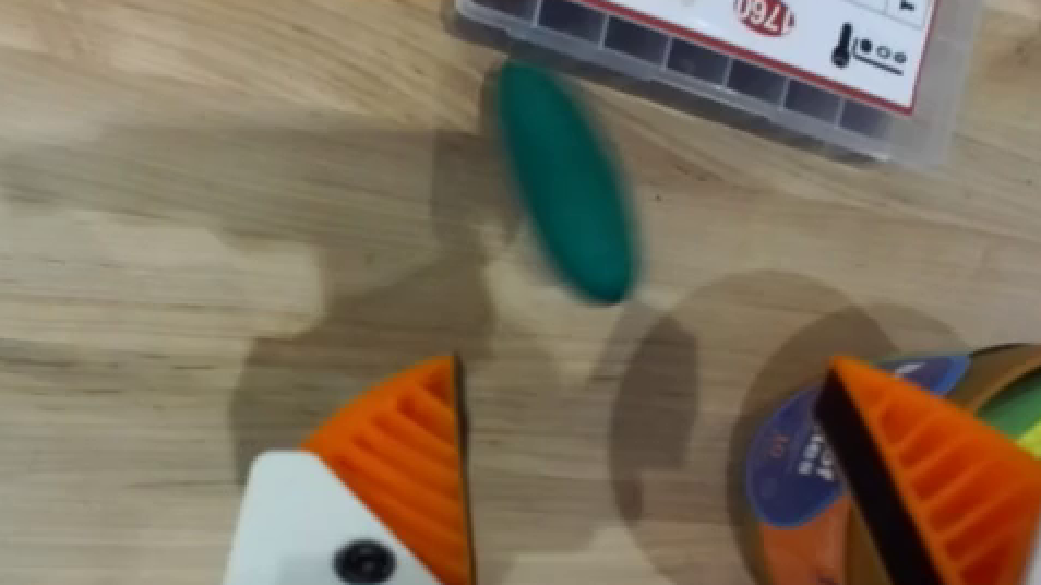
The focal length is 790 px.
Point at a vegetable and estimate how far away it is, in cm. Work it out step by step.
Pixel: (566, 182)
Edge pixels: (519, 59), (618, 302)
Apparent size = √((618 − 519)² + (302 − 59)²) = 262 px
Actual size ≈ 9.2 cm
Depth = focal length × actual size / apparent size = 790 × 9.2 / 262 = 27.7 cm
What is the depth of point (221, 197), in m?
0.275
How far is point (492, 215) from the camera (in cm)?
30.0
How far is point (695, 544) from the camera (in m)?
0.332
